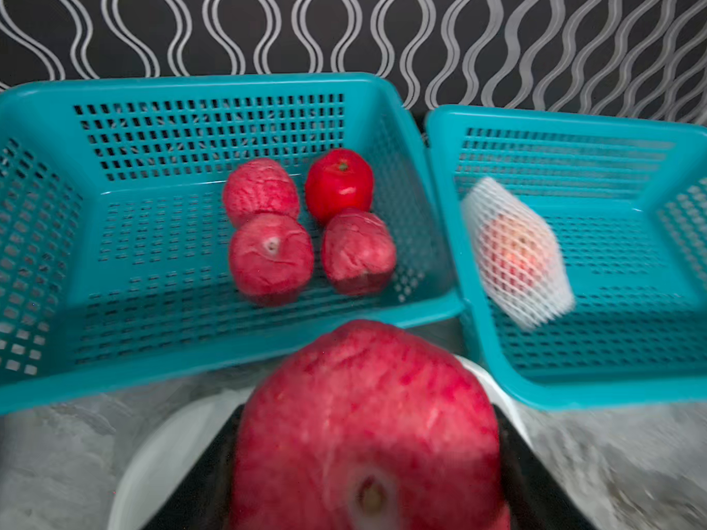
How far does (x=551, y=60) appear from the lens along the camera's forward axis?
411mm

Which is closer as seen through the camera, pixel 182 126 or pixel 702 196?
pixel 182 126

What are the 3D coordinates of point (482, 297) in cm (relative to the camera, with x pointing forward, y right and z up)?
(22.6, 8.6, -1.9)

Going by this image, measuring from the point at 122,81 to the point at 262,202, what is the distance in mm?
158

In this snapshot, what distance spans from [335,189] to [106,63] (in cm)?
24.3

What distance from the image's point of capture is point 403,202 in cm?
31.4

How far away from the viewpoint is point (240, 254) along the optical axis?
0.279 metres

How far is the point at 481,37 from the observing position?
36.8 centimetres

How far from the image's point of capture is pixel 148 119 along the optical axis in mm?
334

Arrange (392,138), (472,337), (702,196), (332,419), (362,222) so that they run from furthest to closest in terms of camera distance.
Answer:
(702,196)
(392,138)
(362,222)
(472,337)
(332,419)

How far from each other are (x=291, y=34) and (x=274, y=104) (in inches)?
2.48

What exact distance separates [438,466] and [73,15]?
1.355ft

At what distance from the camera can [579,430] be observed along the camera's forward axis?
0.976 feet

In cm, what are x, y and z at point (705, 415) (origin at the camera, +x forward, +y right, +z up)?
(30.9, 32.1, -12.8)

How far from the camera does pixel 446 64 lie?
15.26 inches

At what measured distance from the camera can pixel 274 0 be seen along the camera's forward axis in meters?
0.296

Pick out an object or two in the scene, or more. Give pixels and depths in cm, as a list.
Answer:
- bare apple (368,422): 7.5 cm

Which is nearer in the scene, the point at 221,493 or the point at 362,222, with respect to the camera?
the point at 221,493
